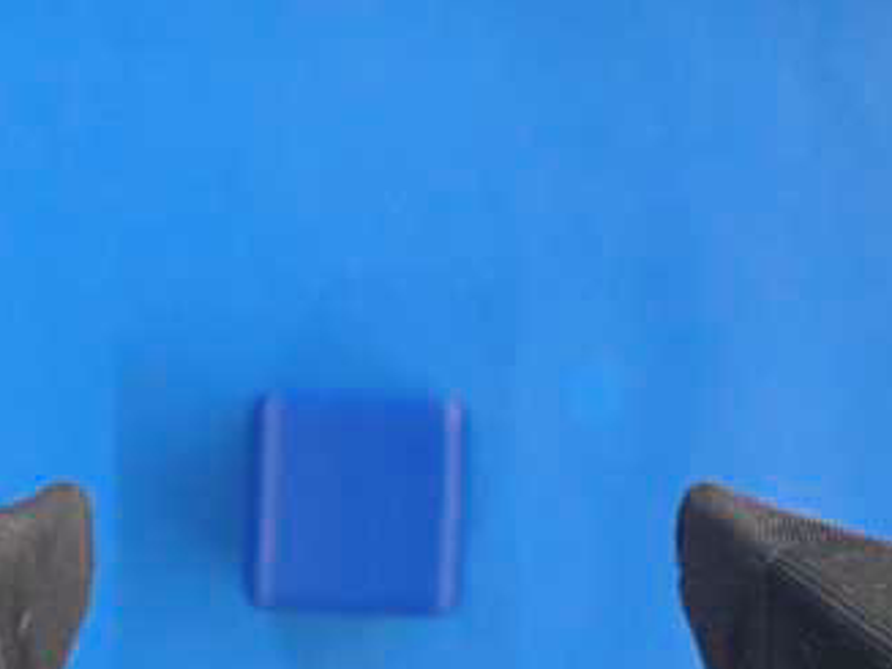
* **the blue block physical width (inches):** 1.5
